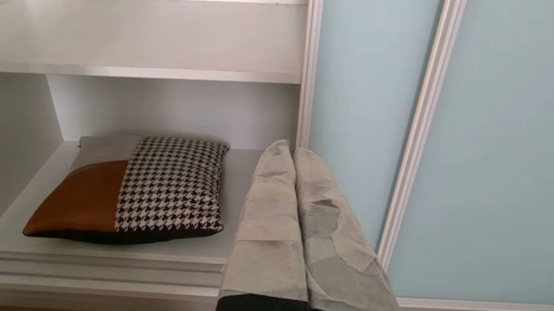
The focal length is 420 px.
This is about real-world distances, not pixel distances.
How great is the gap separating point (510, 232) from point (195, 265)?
25.62 inches

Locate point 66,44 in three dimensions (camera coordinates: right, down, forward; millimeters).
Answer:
(-402, -211, 783)

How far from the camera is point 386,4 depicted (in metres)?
0.58

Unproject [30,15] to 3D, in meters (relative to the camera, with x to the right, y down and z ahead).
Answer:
(-0.559, -0.318, 0.927)

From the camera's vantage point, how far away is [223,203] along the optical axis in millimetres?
1155

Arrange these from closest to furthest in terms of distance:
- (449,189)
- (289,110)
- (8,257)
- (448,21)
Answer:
1. (448,21)
2. (449,189)
3. (8,257)
4. (289,110)

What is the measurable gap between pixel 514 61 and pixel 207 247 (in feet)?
2.35

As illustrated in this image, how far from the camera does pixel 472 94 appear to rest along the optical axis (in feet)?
2.11

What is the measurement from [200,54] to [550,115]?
23.00 inches

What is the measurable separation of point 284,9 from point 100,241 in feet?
2.35

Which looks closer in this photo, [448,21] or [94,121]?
[448,21]

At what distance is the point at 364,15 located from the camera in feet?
1.93

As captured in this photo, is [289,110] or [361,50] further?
[289,110]

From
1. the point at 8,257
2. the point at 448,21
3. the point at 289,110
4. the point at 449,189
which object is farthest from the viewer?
the point at 289,110

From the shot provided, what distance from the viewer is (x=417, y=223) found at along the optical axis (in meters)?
0.78

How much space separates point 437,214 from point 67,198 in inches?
31.08

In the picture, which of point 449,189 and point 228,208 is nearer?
point 449,189

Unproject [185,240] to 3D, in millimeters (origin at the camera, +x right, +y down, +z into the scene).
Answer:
(-225, 208, 1001)

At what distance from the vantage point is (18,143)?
3.548 ft

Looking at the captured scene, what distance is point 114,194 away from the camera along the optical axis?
941mm

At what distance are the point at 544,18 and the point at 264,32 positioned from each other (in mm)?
504

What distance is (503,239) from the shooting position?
0.80m

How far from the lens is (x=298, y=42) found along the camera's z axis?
0.86 m
